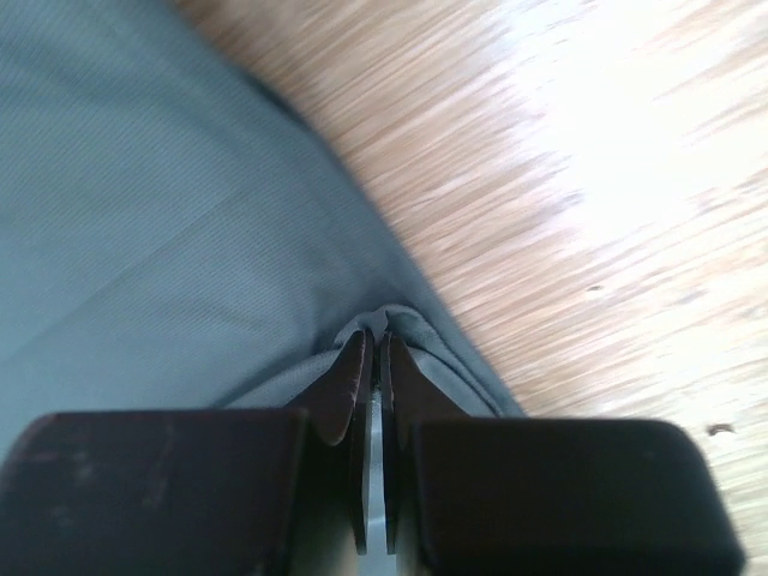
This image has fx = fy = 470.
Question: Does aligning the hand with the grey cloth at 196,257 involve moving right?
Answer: No.

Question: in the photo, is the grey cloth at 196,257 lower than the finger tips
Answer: No.

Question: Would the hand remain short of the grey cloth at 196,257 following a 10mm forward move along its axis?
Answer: Yes.

